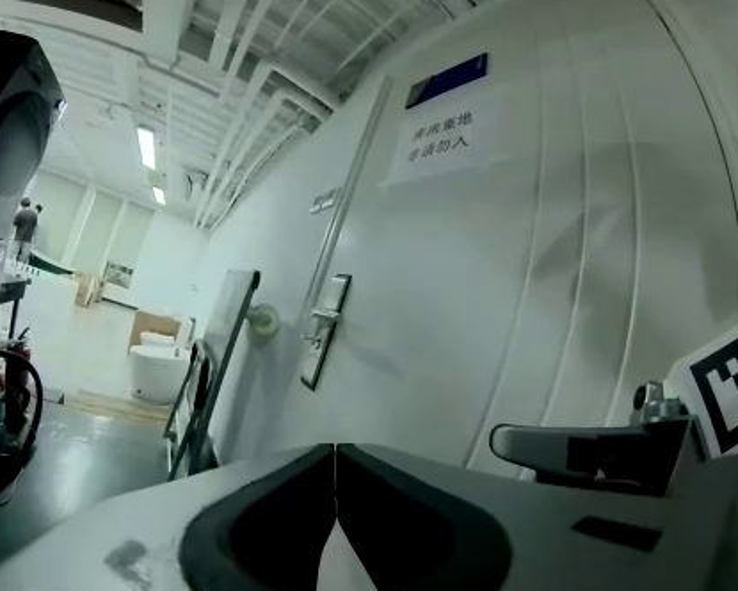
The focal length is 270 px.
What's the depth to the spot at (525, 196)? About 0.443 m.
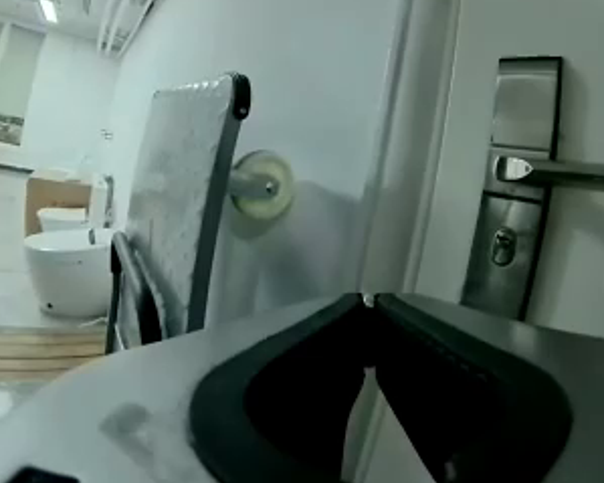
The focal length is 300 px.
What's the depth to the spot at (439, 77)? About 0.313 m.
